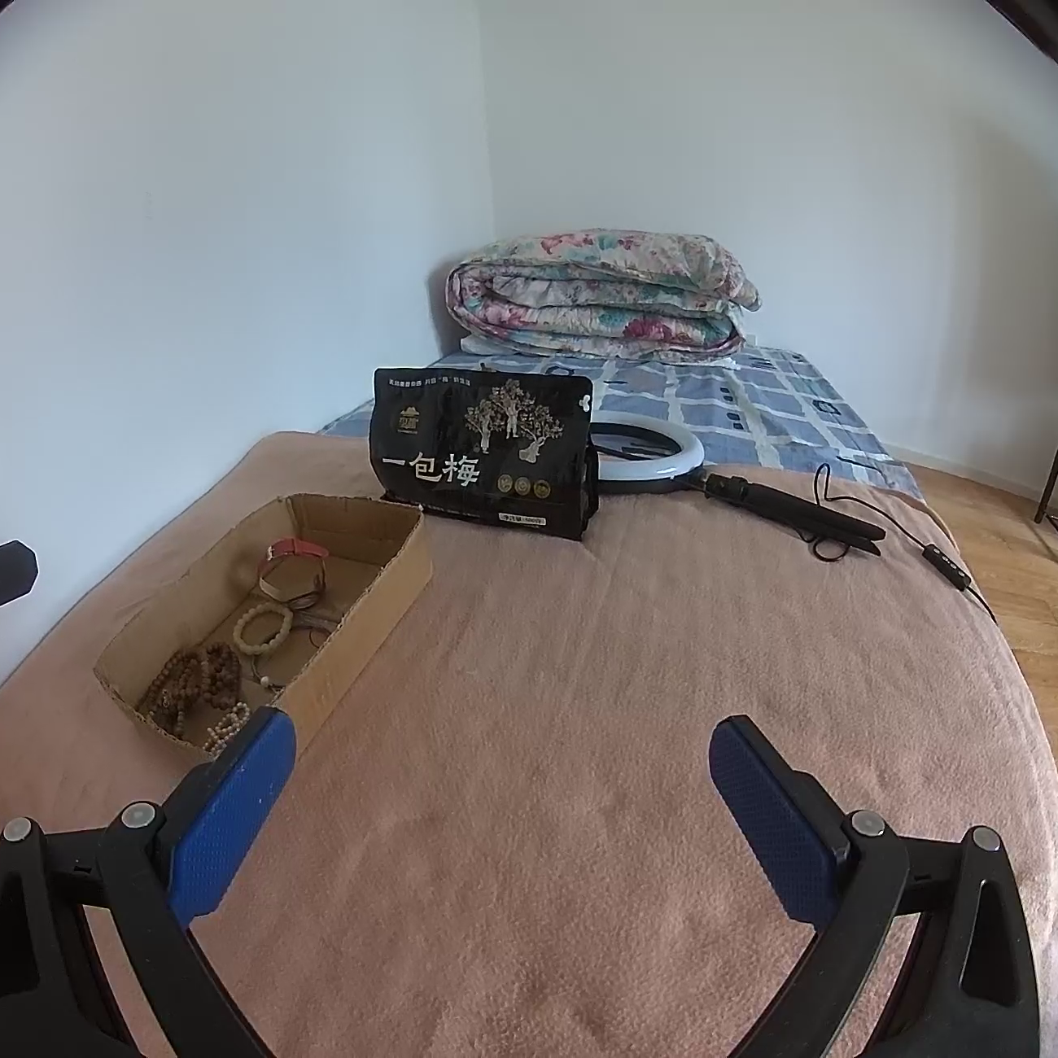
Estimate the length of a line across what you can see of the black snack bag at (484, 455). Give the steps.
True size ≈ 14.7 cm
Endpoints: (480, 521), (490, 371)
Size in pixels = √((490 − 480)² + (521 − 371)²) = 150 px
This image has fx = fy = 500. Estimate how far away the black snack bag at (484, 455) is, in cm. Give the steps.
Depth = focal length × true size / size in pixels = 500 × 14.7 / 150 = 49.0 cm
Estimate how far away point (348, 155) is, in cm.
70.0
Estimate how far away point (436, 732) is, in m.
0.303
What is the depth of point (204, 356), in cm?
57.4
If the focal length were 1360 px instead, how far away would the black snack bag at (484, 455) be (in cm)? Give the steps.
Depth = focal length × true size / size in pixels = 1360 × 14.7 / 150 = 133.3 cm
